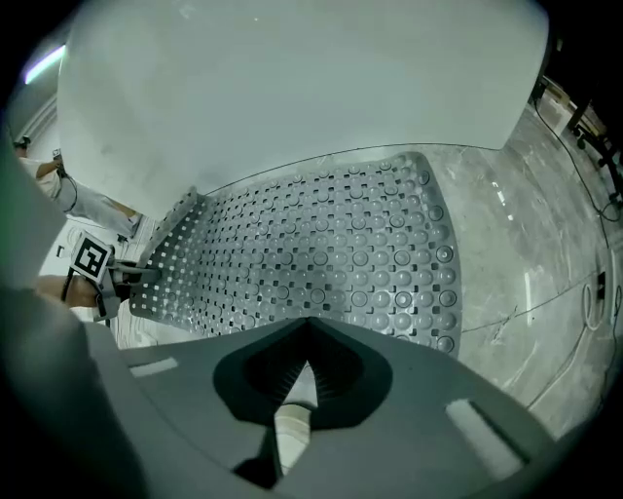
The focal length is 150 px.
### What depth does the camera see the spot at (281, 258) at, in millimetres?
233 millimetres

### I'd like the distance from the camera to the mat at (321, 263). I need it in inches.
8.3 inches

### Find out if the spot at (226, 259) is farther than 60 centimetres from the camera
No

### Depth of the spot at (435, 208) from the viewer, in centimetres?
15.7 centimetres

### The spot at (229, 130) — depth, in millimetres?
217 millimetres

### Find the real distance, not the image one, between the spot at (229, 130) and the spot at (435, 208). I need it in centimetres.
37.0 centimetres

